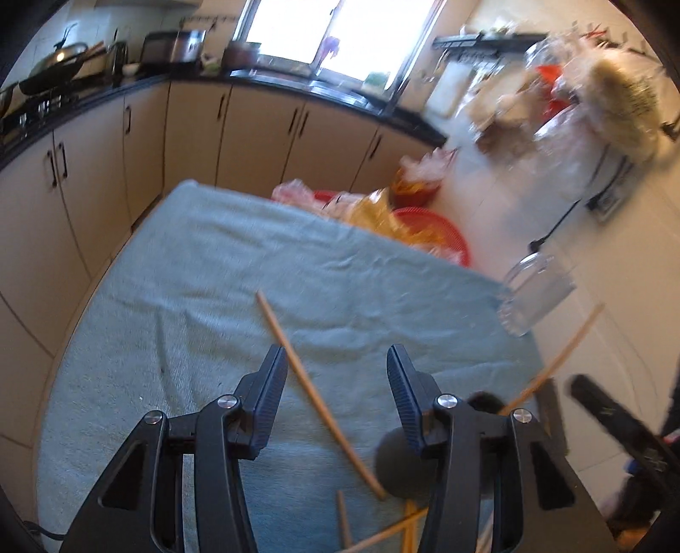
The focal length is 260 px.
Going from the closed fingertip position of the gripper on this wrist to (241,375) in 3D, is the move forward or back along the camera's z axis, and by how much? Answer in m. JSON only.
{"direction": "forward", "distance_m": 0.071}

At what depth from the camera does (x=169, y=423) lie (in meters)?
0.07

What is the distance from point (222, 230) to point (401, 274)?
25.6 centimetres

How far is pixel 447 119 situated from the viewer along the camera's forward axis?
1.08 metres

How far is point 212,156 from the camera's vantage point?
113.6cm

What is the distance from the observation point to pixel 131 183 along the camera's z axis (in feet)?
2.87

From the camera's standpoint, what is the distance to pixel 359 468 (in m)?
0.18

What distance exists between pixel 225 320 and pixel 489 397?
0.23m

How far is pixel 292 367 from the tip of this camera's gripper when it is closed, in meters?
0.11

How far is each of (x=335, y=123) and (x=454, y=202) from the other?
64.4cm

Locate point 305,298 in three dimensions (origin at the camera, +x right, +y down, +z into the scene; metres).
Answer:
(-0.035, 0.016, 0.283)

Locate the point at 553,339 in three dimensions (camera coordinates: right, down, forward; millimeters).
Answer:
(515, 134, 455)

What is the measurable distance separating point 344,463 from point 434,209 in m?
1.13

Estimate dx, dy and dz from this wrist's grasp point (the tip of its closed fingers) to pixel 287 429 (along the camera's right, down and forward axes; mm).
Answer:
(-41, 84, 56)

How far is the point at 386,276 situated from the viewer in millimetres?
361

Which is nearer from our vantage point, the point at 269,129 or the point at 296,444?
the point at 296,444

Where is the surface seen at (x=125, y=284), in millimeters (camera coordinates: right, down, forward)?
(-217, 1, 201)

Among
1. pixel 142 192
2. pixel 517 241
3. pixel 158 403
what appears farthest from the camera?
pixel 142 192

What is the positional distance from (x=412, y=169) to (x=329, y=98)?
499 millimetres

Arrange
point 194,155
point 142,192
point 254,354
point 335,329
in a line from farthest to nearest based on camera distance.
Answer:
1. point 194,155
2. point 142,192
3. point 335,329
4. point 254,354

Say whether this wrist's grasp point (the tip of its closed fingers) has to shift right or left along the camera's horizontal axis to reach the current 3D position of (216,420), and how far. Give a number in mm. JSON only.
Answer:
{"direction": "left", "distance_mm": 38}

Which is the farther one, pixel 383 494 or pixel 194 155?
pixel 194 155

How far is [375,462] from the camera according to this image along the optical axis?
189 millimetres

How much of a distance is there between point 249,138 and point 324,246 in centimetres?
106.6

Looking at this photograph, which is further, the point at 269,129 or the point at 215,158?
the point at 215,158

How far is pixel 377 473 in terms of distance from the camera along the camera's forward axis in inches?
7.08

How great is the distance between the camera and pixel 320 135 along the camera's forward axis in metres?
1.10
